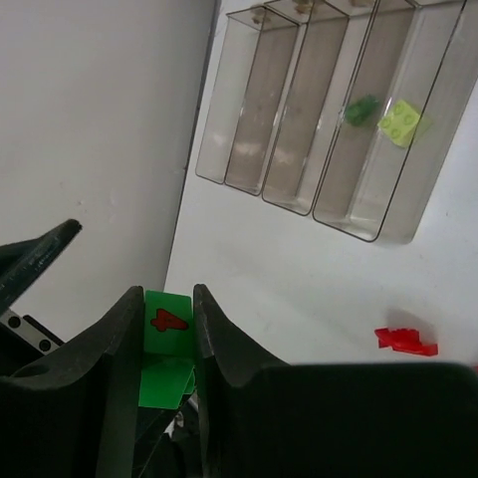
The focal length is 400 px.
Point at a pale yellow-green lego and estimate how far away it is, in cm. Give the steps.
Location: (402, 119)
Endpoints: (388, 110), (413, 134)
Span in pixels = sqrt((413 - 388)**2 + (134 - 110)**2) = 35 px
True span ~ 3.4 cm
Depth = focal length * true span / span in pixels = 400 * 3.4 / 35 = 38.9 cm
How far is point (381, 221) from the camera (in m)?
0.40
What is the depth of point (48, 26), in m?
0.62
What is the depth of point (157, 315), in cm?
13.2
